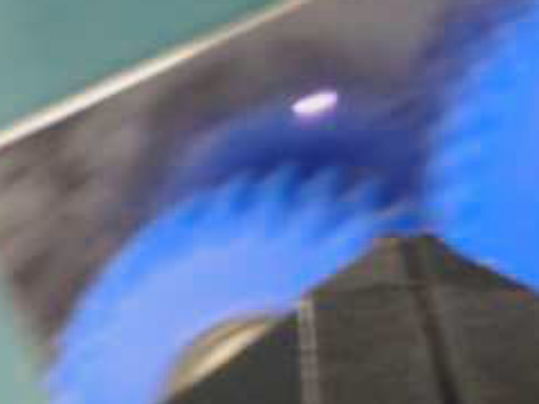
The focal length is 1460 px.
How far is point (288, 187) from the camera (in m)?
0.205
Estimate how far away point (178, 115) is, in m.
0.234
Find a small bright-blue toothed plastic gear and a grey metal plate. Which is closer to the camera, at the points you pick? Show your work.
Small bright-blue toothed plastic gear: pixel (239, 248), depth ≈ 19.4 cm
Grey metal plate: pixel (59, 185), depth ≈ 23.8 cm
Depths: 19.4 < 23.8
Closer to the camera: small bright-blue toothed plastic gear
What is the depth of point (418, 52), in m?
0.229
